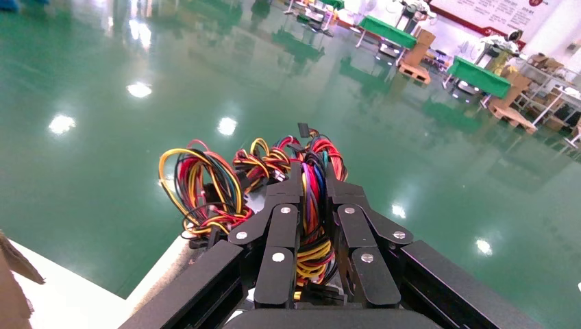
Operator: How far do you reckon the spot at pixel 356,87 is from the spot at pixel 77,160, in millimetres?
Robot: ~3200 millimetres
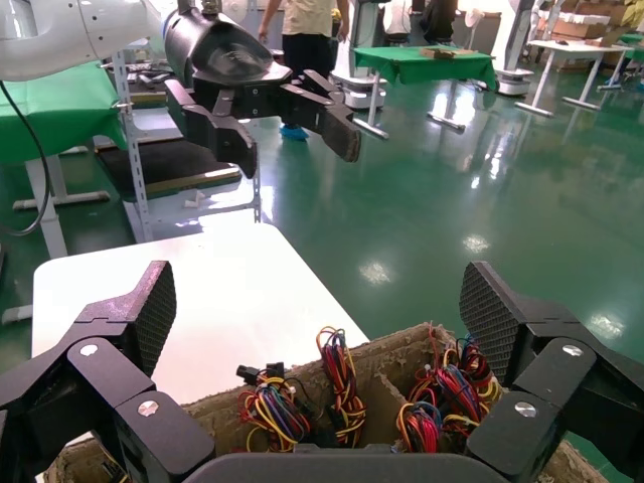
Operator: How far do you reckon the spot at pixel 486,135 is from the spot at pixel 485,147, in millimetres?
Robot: ~294 millimetres
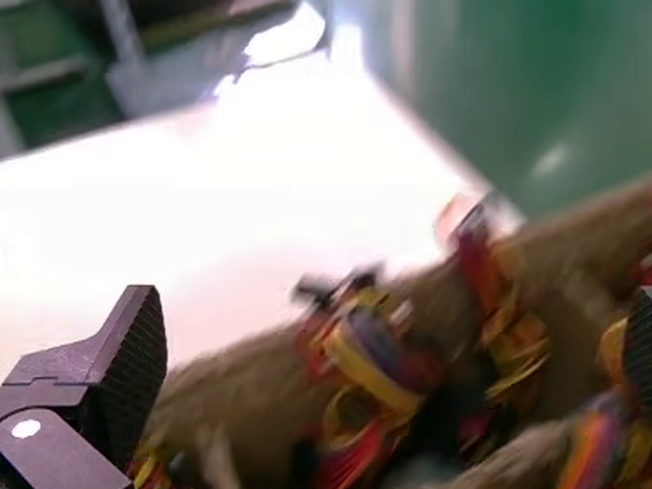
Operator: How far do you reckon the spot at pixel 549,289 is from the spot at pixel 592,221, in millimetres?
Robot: ~45 millimetres
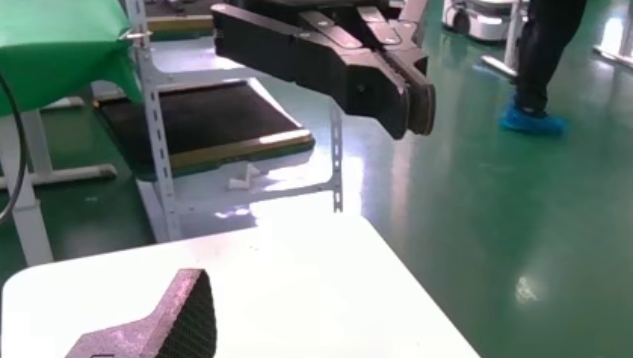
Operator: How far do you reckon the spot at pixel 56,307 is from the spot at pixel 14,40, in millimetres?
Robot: ~697 millimetres
